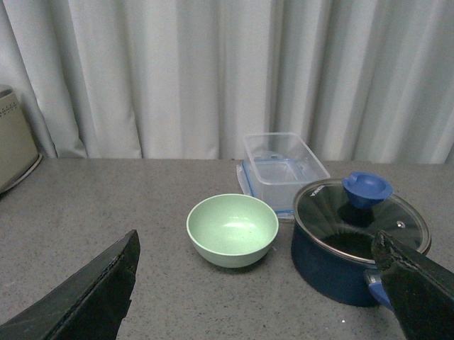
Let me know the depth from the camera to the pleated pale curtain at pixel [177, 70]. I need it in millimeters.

~594 mm

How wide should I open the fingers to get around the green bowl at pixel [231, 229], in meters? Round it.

~0.13 m

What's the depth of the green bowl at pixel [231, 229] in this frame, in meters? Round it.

~0.47 m

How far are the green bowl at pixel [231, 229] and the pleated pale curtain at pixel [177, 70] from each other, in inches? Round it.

~14 in

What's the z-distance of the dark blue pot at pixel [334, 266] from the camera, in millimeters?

~339 mm

